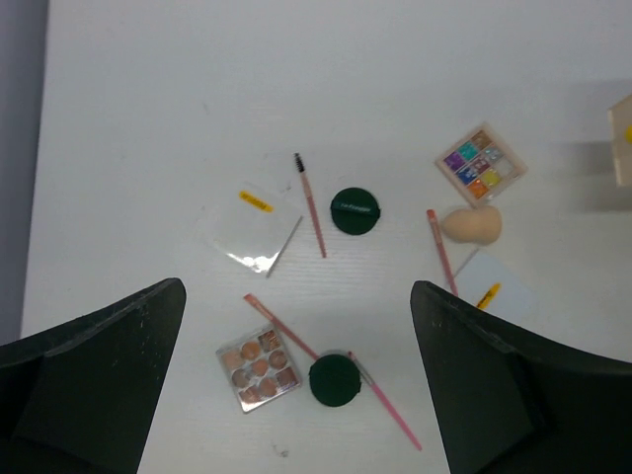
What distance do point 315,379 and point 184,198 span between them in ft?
0.781

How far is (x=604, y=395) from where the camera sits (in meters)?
0.052

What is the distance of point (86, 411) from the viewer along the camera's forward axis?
0.281 feet

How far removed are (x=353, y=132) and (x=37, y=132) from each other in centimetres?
38.3

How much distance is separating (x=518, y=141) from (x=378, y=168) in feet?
0.517

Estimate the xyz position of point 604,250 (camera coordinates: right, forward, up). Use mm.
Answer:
(309, 402, -7)

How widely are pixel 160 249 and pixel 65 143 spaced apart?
0.559 feet

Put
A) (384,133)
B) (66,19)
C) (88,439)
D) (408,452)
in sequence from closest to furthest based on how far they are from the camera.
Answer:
(88,439) → (408,452) → (384,133) → (66,19)

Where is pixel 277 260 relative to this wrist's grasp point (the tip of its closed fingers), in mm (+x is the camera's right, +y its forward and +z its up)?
(-31, 260, -1)

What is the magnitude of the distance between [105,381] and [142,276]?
1.137ft

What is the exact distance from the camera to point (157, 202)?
0.424 m

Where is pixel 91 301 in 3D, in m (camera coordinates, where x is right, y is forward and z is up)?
(-0.238, 0.412, -0.063)

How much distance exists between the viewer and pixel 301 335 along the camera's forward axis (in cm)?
40.1

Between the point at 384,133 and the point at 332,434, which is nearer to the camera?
the point at 332,434

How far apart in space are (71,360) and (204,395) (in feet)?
1.138

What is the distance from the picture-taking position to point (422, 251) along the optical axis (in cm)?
40.8

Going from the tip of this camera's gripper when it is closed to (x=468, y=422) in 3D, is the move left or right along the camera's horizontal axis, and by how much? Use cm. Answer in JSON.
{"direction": "right", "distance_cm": 4.5}

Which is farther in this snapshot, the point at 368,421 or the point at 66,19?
the point at 66,19

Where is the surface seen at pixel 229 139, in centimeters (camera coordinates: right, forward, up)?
(-9.2, 43.1, 11.6)

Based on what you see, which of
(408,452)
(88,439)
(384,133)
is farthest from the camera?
(384,133)

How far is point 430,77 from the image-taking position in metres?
0.433

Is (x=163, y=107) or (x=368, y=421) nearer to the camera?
(x=368, y=421)

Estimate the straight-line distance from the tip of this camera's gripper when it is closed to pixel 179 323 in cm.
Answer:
4.7

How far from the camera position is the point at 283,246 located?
0.403 m

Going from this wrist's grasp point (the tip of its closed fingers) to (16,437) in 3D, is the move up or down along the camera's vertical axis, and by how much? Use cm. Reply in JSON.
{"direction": "down", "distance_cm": 1.7}

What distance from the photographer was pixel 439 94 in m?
0.430

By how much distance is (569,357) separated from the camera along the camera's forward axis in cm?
7.3
